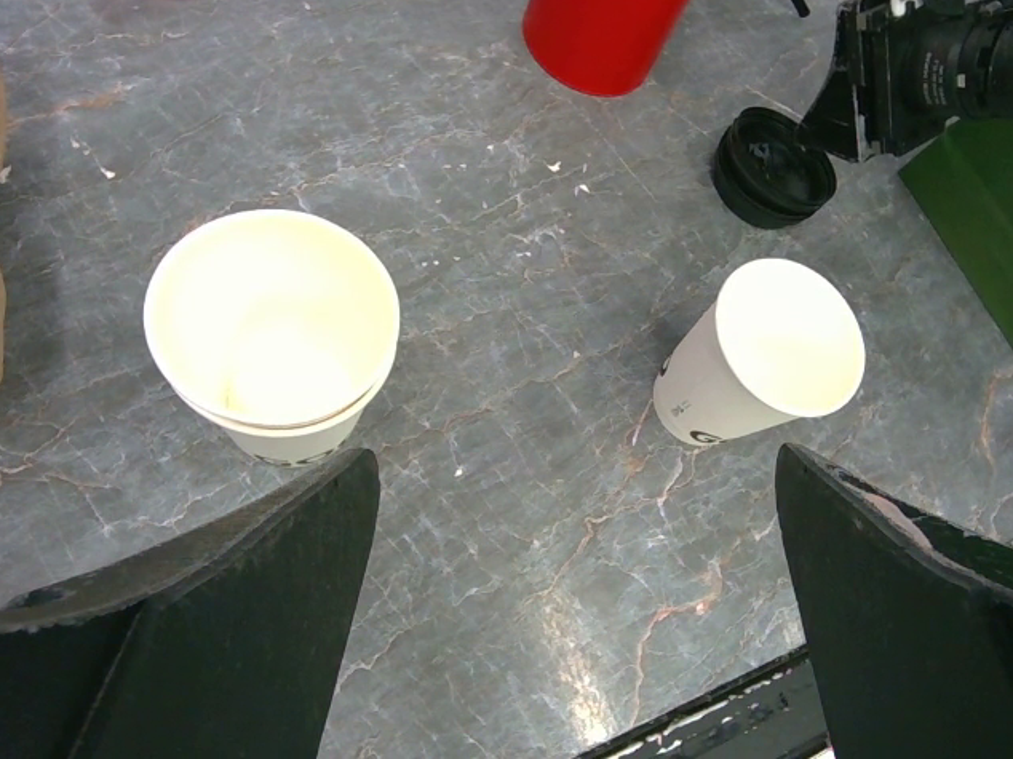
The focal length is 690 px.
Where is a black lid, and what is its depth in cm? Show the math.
Location: (772, 174)
Edge pixels: (728, 131), (811, 214)
Size in the image = √((811 − 728)² + (214 − 131)²) = 117 px
Actual size ≈ 8.6 cm
Depth = focal length × actual size ÷ size in the image = 690 × 8.6 ÷ 117 = 50.7 cm
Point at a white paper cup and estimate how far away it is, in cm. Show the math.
Location: (762, 368)
Edge pixels: (661, 370), (856, 321)
Size in the image = √((856 − 661)² + (370 − 321)²) = 201 px
Actual size ≈ 11.1 cm
Depth = focal length × actual size ÷ size in the image = 690 × 11.1 ÷ 201 = 38.1 cm
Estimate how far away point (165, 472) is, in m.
0.34
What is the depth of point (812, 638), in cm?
12.5
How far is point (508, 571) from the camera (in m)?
0.38
